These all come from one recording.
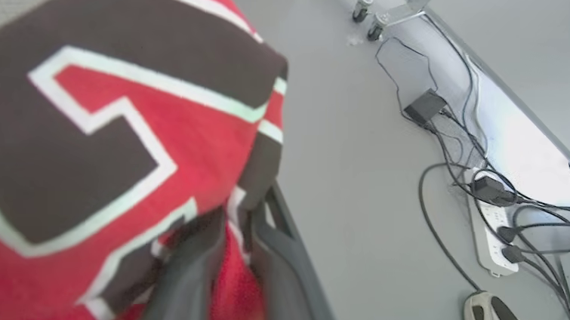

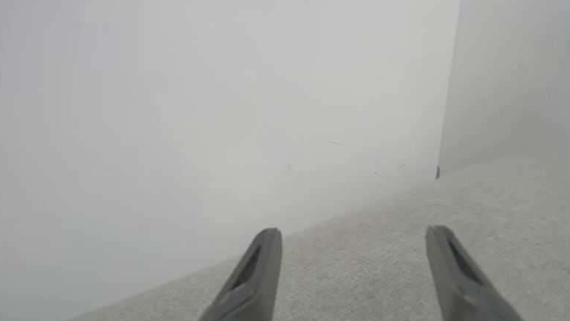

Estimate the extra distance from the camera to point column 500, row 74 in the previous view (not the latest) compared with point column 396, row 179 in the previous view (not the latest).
196 millimetres.
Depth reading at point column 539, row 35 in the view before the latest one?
863 millimetres.
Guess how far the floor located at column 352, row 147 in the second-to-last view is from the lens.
744 millimetres.
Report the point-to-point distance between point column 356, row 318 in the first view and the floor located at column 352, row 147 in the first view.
299 millimetres.
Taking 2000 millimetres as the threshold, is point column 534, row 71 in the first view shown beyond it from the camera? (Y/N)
N.
